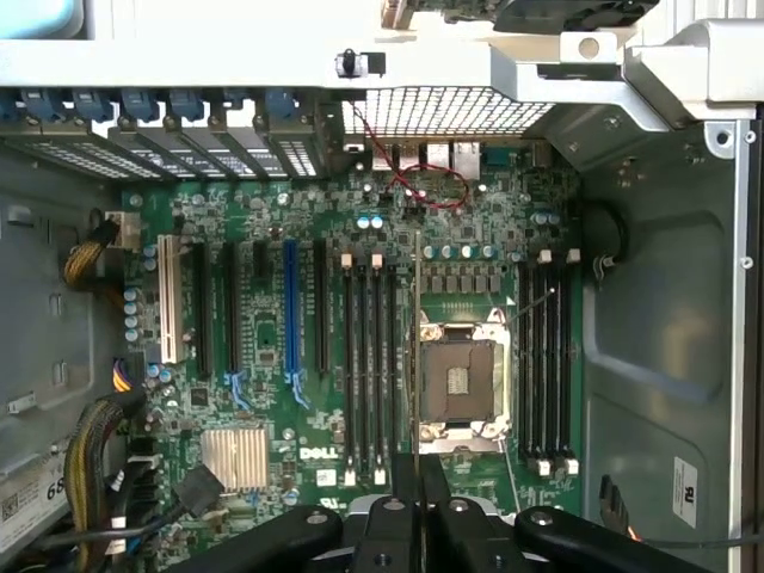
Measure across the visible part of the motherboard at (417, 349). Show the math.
True span ≈ 31.3 cm
Edges: (142, 378), (580, 332)
Span in the image = √((580 − 142)² + (378 − 332)²) = 440 px
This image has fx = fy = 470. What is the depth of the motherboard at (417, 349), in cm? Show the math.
Depth = focal length × true span ÷ span in the image = 470 × 31.3 ÷ 440 = 33.4 cm
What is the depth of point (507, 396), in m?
0.340
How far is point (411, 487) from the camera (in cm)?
11.3
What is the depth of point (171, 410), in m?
0.330
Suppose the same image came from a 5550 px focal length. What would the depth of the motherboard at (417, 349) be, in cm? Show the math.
Depth = focal length × true span ÷ span in the image = 5550 × 31.3 ÷ 440 = 394.8 cm
